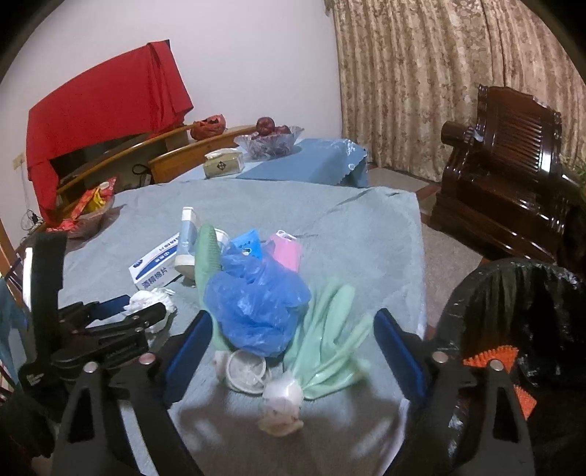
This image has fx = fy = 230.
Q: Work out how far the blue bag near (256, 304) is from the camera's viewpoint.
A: 138 millimeters
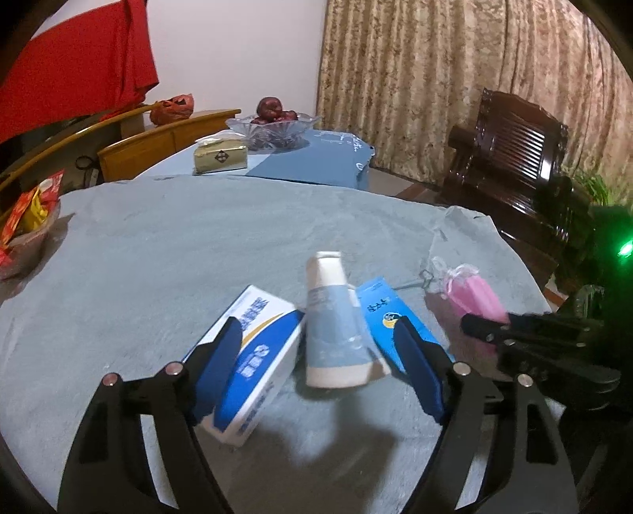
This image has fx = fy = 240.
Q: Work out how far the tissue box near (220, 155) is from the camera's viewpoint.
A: 449 millimeters
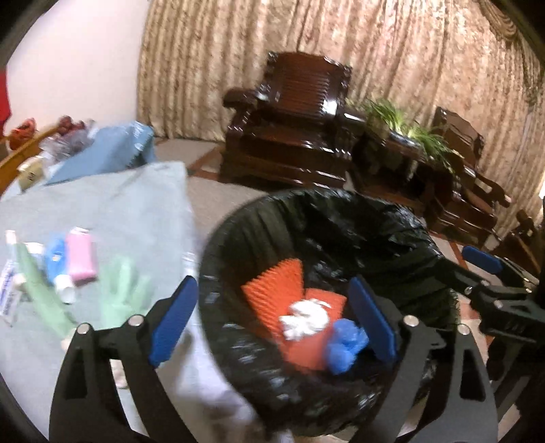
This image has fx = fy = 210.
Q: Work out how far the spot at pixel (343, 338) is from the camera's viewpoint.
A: 252 millimeters
